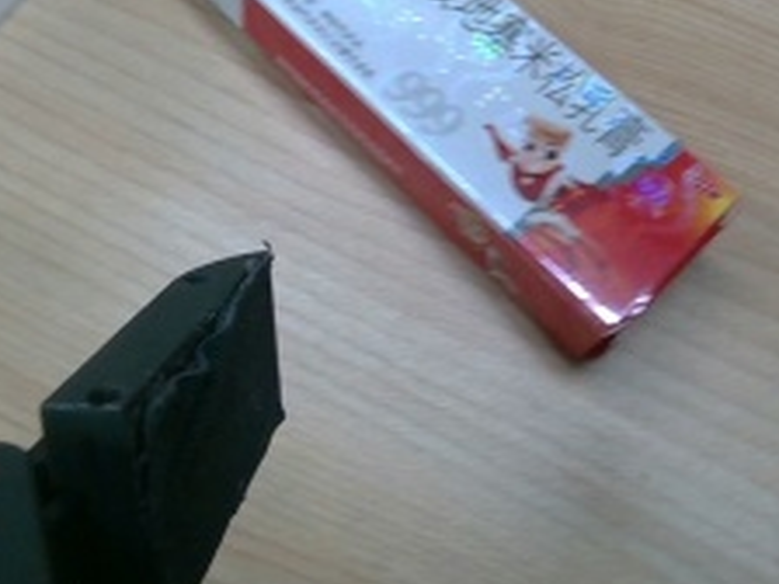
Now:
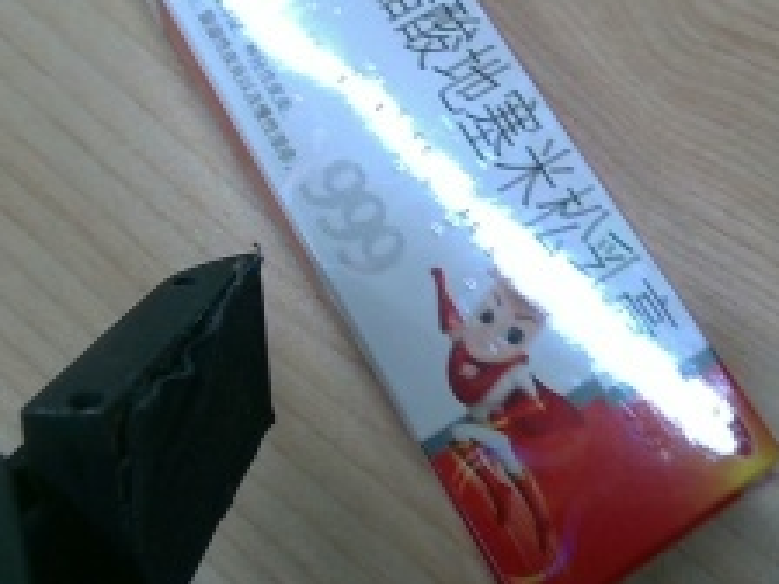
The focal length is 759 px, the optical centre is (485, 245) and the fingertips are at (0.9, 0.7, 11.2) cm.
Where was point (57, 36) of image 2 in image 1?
[148, 56]
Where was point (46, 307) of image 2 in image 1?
[185, 242]
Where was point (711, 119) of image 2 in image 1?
[631, 39]
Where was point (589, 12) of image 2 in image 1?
out of view
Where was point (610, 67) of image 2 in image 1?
[555, 17]
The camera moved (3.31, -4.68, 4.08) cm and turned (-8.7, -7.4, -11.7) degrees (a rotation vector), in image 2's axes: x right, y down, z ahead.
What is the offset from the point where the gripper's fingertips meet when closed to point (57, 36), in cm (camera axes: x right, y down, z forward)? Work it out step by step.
Same point in image 1: (148, 56)
Lens distortion: small
Corrected for the turn = (148, 56) rotated by (8.7, 7.4, 11.7) degrees = (300, -117)
Parallax in x = 300 - 57 = 243 px
Pixels from centre = 300 - 485 = -185 px
Depth = (focal length * move right - pixels from centre * move ahead) / parallax = (759 * 3.31 - (-185) * 4.08) / 243 = (2512.29 - (-754.8)) / 243 = 3267.09 / 243 = 13.4 cm
Right of the camera = (x - centre x) * depth / focal length = (57 - 485) * 13.4 / 759 = -7.6 cm
Down from the camera = (y - centre y) * depth / focal length = (36 - 245) * 13.4 / 759 = -3.7 cm
From the fingertips = (right, down, depth) - fingertips = (-7.6, -3.7, 13.4) - (0.9, 0.7, 11.2) = (-8.5, -4.4, 2.2) cm
Would closing now pinch that exact spot? no
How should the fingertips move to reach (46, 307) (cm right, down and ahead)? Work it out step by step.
Same point in image 1: (185, 242)
Lens distortion: small
Corrected for the turn = (185, 242) rotated by (8.7, 7.4, 11.7) degrees = (307, 79)
Parallax in x = 307 - 46 = 261 px
Pixels from centre = 307 - 485 = -178 px
Depth = (focal length * move right - pixels from centre * move ahead) / parallax = (759 * 3.31 - (-178) * 4.08) / 261 = (2512.29 - (-726.24)) / 261 = 3238.53 / 261 = 12.4 cm
Right of the camera = (x - centre x) * depth / focal length = (46 - 485) * 12.4 / 759 = -7.2 cm
Down from the camera = (y - centre y) * depth / focal length = (307 - 245) * 12.4 / 759 = 1.0 cm
From the fingertips = (right, down, depth) - fingertips = (-7.2, 1.0, 12.4) - (0.9, 0.7, 11.2) = (-8.1, 0.3, 1.2) cm
Would closing now pinch that exact spot? no
